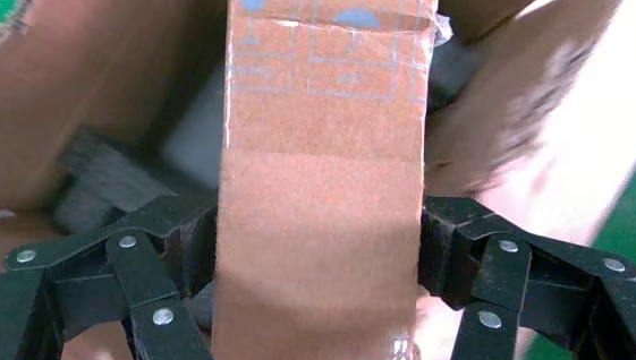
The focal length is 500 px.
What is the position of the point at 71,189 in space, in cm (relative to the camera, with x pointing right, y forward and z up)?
(-23.2, 45.1, -0.9)

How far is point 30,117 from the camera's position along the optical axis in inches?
14.23

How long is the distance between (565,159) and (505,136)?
265 mm

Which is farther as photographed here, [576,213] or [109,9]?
[576,213]

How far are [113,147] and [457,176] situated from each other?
29.1cm

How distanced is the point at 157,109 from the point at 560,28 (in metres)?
0.377

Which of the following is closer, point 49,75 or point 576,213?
point 49,75

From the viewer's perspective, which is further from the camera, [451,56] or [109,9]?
[451,56]

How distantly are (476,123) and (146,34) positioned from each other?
0.931 feet

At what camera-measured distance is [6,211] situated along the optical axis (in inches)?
16.17

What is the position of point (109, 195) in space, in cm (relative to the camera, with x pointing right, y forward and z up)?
(-18.6, 42.8, -1.4)

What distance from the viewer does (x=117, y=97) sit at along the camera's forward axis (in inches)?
17.41

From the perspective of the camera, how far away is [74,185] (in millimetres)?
450

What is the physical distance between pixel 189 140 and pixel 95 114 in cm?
11.8

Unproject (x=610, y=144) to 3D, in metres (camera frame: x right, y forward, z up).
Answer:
(0.316, 0.554, 0.039)

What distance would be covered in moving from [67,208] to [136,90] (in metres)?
0.131

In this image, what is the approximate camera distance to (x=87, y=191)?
1.462ft

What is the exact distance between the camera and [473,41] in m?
0.531

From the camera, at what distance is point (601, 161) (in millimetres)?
555

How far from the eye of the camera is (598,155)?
21.82 inches

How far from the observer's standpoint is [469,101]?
1.487 feet
